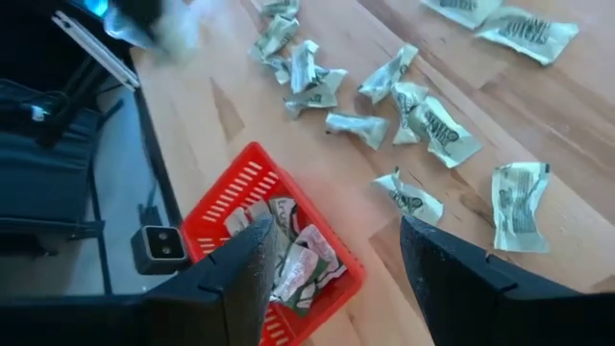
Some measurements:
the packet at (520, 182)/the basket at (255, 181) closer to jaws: the packet
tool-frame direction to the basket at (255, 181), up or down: down
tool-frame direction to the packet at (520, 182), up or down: down
